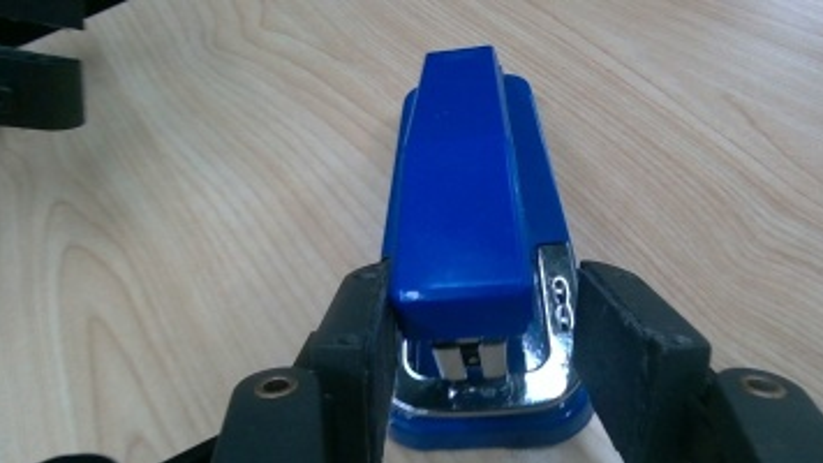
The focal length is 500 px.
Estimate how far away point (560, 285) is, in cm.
12.1
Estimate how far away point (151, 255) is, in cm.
17.7
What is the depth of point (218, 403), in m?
0.142
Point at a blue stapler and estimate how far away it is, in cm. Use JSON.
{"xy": [477, 239], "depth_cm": 8.0}
